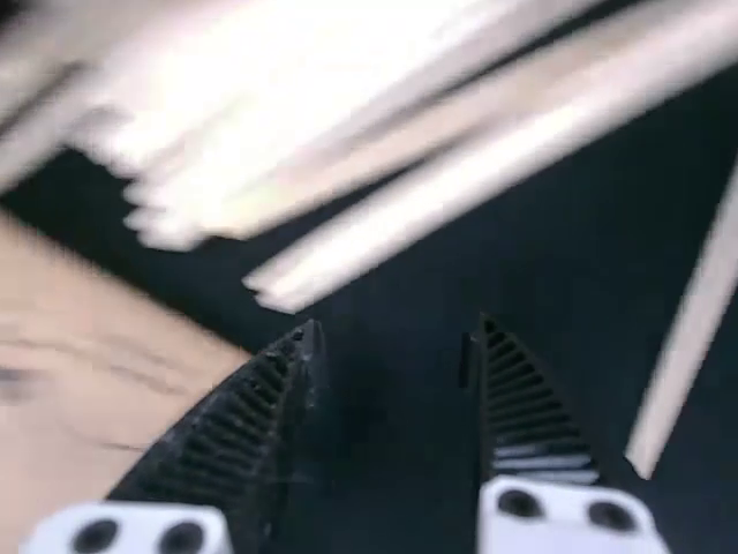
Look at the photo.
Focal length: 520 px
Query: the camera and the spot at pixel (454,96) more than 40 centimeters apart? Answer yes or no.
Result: No.
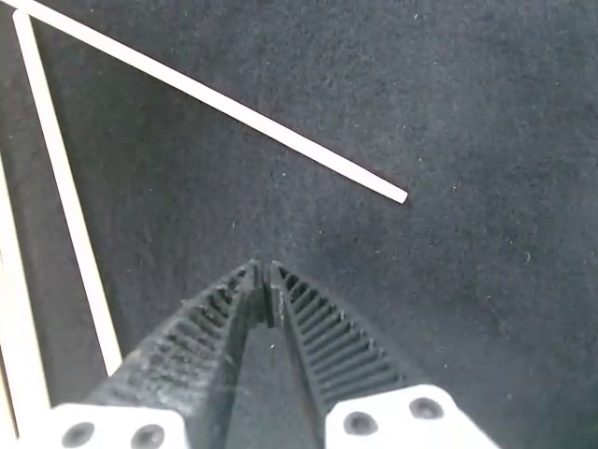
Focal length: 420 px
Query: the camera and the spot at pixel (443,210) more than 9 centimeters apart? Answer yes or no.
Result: Yes.
